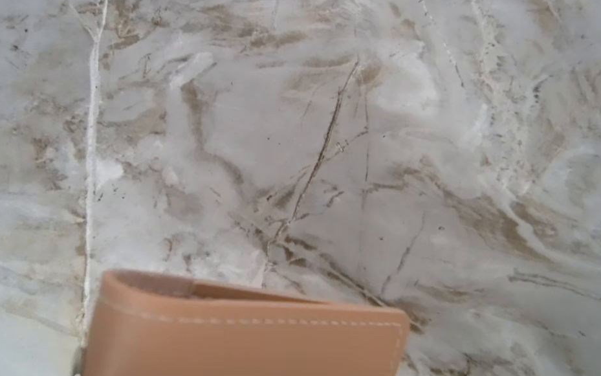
[request] Estimate the camera's range to point (25, 142).
[reply] Approx. 0.271 m
[request] Say the depth of point (157, 7).
[reply] Approx. 0.288 m
[request] Depth to point (96, 230), please.
[reply] Approx. 0.242 m
[request] Do you think point (194, 373) or point (276, 270) is closer to the camera?
[reply] Point (194, 373)
[request] how far is it point (77, 21) to point (25, 142)
[reply] Approx. 0.080 m
[request] Say the depth of point (85, 164).
[reply] Approx. 0.258 m
[request] Measure the straight-line distance from point (194, 373) to point (85, 164).
[reply] Approx. 0.212 m
[request] For this image, determine the depth of point (77, 21).
[reply] Approx. 0.296 m
